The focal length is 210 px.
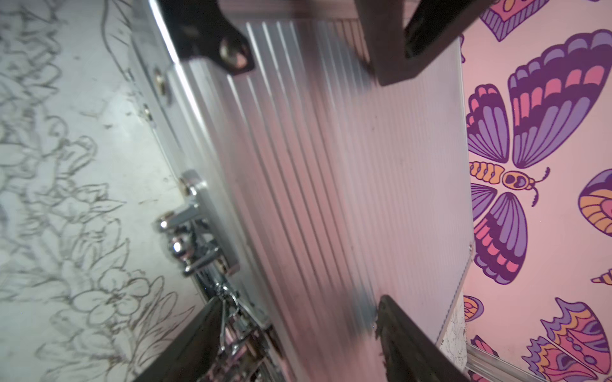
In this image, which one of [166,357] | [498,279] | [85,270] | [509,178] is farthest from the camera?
[498,279]

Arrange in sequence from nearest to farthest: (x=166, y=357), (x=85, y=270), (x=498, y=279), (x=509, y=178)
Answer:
(x=166, y=357)
(x=85, y=270)
(x=509, y=178)
(x=498, y=279)

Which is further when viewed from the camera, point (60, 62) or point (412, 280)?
point (412, 280)

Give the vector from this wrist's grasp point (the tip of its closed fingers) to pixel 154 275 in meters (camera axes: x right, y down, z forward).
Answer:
(-0.068, -0.013, 0.003)

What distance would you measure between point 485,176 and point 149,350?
1.611 feet

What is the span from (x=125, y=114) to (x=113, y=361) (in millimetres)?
97

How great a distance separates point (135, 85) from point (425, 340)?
142 mm

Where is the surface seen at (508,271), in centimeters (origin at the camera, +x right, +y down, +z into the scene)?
(38.8, 14.6, 40.0)

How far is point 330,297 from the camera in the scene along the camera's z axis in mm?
81

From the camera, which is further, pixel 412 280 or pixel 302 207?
pixel 412 280

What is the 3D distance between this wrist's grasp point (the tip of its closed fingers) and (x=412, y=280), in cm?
7.1

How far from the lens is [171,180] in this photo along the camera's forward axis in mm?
102

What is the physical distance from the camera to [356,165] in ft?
0.289

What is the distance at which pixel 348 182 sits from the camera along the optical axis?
85 mm

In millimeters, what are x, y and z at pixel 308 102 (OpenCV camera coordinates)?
(3, -26, 71)

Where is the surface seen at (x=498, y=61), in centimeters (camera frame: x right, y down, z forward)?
(29.5, -17.5, 32.0)

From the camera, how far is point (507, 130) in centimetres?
33.7

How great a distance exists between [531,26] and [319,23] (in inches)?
15.78

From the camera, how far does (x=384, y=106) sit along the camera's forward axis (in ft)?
0.327

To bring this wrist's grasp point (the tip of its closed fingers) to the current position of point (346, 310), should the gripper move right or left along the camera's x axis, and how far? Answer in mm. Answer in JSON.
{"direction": "right", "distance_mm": 18}

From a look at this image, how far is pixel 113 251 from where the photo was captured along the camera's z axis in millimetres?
89

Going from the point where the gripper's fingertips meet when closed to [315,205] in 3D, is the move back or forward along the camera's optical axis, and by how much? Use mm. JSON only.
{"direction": "back", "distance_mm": 21}

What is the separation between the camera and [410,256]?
12.3cm

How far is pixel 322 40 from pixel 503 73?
0.400 m

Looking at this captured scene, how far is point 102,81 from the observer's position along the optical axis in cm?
8.5

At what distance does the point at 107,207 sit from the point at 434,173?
176mm
